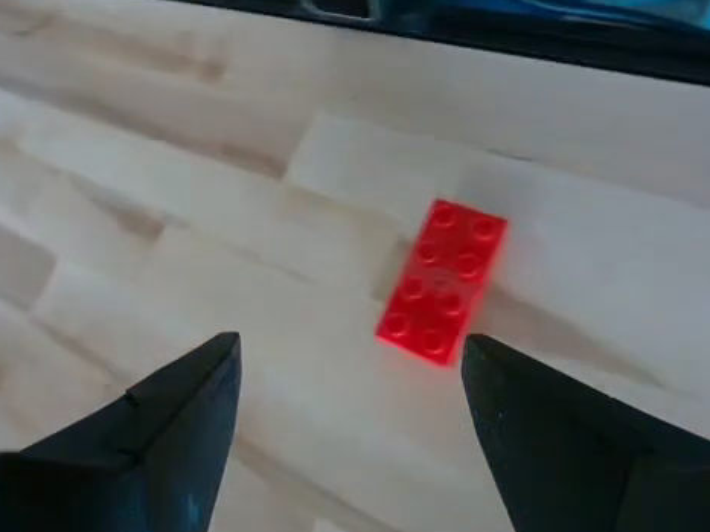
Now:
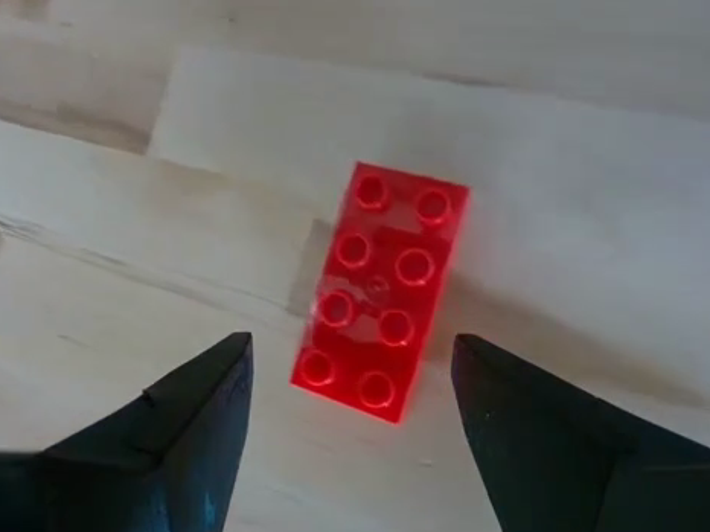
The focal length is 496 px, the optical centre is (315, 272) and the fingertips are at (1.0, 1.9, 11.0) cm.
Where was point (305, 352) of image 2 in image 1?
[388, 314]
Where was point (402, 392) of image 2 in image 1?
[450, 345]
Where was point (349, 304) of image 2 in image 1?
[423, 285]
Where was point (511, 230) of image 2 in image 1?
[535, 255]
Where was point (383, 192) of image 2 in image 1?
[451, 218]
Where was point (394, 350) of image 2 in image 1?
[449, 317]
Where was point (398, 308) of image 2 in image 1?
[454, 291]
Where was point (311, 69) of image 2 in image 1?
[408, 136]
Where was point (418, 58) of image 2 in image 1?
[484, 137]
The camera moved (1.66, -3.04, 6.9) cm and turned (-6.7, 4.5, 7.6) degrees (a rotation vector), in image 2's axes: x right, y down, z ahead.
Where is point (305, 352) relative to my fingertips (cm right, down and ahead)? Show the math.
In image 1: (388, 314)
Lens distortion: small
Corrected for the turn = (388, 314) rotated by (6.7, -4.5, -7.6) degrees = (350, 249)
Shift in y = 249 - 352 = -103 px
Pixels from centre = 249 - 272 = -23 px
Depth = (focal length * move down - pixels from centre * move ahead) / shift = (496 * (-3.04) - (-23) * 6.9) / (-103) = (-1507.84 - (-158.7)) / (-103) = -1349.14 / (-103) = 13.1 cm
Right of the camera = (x - centre x) * depth / focal length = (305 - 315) * 13.1 / 496 = -0.3 cm
Down from the camera = (y - centre y) * depth / focal length = (352 - 272) * 13.1 / 496 = 2.1 cm
From the fingertips = (right, down, depth) - fingertips = (-0.3, 2.1, 13.1) - (1.0, 1.9, 11.0) = (-1.3, 0.2, 2.1) cm
Between the fingers? no
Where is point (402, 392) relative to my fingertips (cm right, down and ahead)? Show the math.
In image 1: (450, 345)
Lens distortion: small
Corrected for the turn = (450, 345) rotated by (6.7, -4.5, -7.6) degrees = (412, 270)
Shift in y = 270 - 392 = -122 px
Pixels from centre = 270 - 272 = -2 px
Depth = (focal length * move down - pixels from centre * move ahead) / shift = (496 * (-3.04) - (-2) * 6.9) / (-122) = (-1507.84 - (-13.8)) / (-122) = -1494.04 / (-122) = 12.2 cm
Right of the camera = (x - centre x) * depth / focal length = (402 - 315) * 12.2 / 496 = 2.1 cm
Down from the camera = (y - centre y) * depth / focal length = (392 - 272) * 12.2 / 496 = 3.0 cm
From the fingertips = (right, down, depth) - fingertips = (2.1, 3.0, 12.2) - (1.0, 1.9, 11.0) = (1.1, 1.1, 1.2) cm
Between the fingers? maybe
